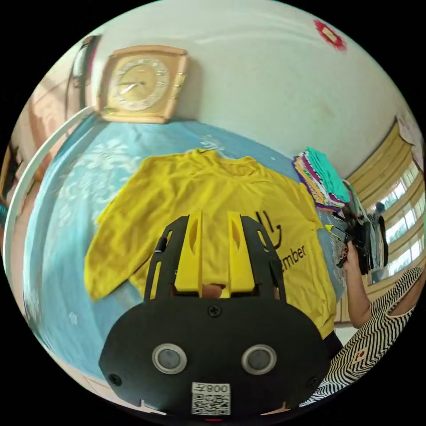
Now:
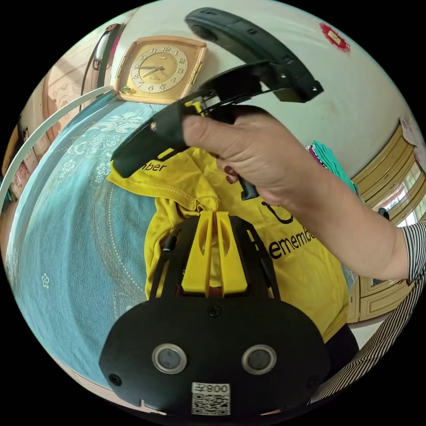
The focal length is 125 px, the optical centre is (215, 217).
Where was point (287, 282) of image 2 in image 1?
hidden
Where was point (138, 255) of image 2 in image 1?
hidden
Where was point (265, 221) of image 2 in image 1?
hidden
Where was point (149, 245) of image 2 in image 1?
hidden
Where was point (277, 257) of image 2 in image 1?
hidden
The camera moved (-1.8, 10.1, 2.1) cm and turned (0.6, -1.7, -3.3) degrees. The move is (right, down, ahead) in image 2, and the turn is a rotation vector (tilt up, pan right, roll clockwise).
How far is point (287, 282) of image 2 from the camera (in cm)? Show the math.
Same point in image 1: hidden, so can't triangulate
Estimated depth ≈ 23.3 cm
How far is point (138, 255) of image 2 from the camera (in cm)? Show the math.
Same point in image 1: hidden, so can't triangulate
Estimated depth ≈ 16.3 cm
